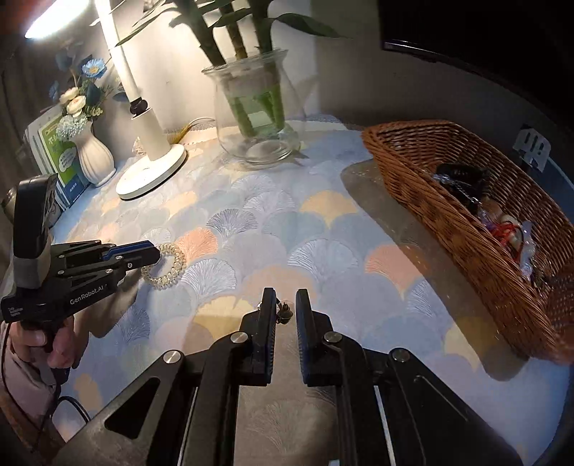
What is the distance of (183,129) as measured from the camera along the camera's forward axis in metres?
0.401

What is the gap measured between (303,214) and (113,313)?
9.20 inches

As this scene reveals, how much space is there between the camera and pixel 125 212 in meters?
0.293

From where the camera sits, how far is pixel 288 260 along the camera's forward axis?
0.190 metres

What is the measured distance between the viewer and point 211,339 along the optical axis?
0.496ft

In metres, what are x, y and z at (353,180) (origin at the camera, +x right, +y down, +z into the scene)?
(0.082, -0.069, 0.249)

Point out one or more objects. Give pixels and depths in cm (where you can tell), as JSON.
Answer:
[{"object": "small metal earring", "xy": [283, 314], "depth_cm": 15.7}, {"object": "dark screen", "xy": [466, 32]}, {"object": "white flower vase", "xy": [91, 153]}, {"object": "wicker basket", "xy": [405, 172], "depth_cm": 15.0}, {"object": "green booklet", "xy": [59, 161]}]

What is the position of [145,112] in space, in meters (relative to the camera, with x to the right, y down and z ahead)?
(-0.255, -0.231, 0.293)

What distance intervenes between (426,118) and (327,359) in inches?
16.75

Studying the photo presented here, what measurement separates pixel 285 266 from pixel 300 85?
12.71 inches

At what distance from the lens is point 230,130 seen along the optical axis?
0.301 metres

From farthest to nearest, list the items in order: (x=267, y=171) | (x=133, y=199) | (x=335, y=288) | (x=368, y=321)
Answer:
(x=133, y=199), (x=267, y=171), (x=335, y=288), (x=368, y=321)

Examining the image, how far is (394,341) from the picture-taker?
0.428 ft

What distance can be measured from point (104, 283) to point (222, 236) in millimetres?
127

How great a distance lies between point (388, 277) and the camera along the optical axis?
164mm

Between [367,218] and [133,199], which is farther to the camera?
[133,199]

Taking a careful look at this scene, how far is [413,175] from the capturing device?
144 mm

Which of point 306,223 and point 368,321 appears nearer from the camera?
point 368,321
